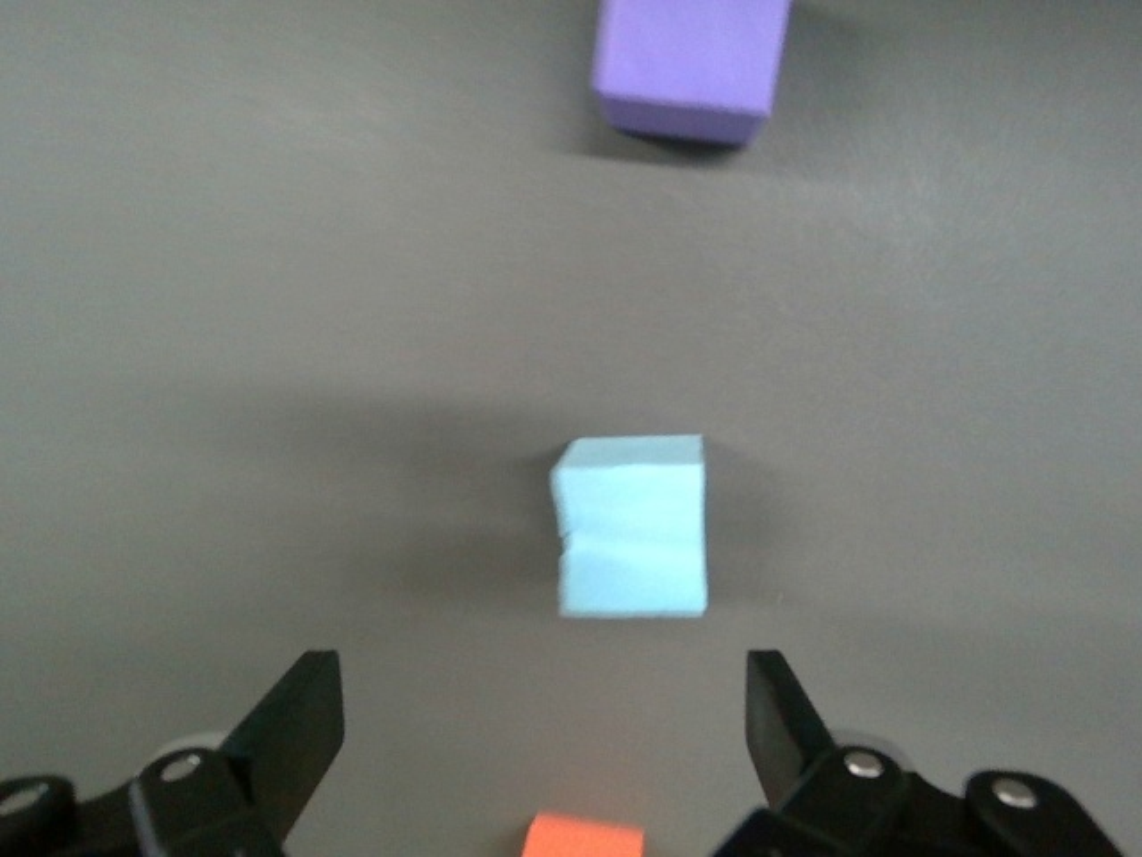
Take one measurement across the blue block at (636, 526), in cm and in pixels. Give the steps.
Actual size ≈ 5.8 cm
Endpoints: (560, 528), (704, 525)
Size in pixels = √((704 − 560)² + (528 − 525)²) = 144 px
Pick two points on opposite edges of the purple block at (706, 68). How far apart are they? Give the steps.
Actual size ≈ 6.4 cm
Endpoints: (595, 57), (776, 75)
Size in pixels = √((776 − 595)² + (75 − 57)²) = 182 px
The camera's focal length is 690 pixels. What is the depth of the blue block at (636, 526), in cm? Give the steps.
Depth = focal length × actual size / size in pixels = 690 × 5.8 / 144 = 27.8 cm
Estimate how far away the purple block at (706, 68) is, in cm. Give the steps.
Depth = focal length × actual size / size in pixels = 690 × 6.4 / 182 = 24.3 cm
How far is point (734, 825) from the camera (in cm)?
36.4
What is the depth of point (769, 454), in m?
0.32
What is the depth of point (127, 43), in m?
0.32
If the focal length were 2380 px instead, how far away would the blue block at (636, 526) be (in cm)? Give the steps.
Depth = focal length × actual size / size in pixels = 2380 × 5.8 / 144 = 95.9 cm
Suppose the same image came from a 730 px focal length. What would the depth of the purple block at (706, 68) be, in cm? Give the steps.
Depth = focal length × actual size / size in pixels = 730 × 6.4 / 182 = 25.7 cm
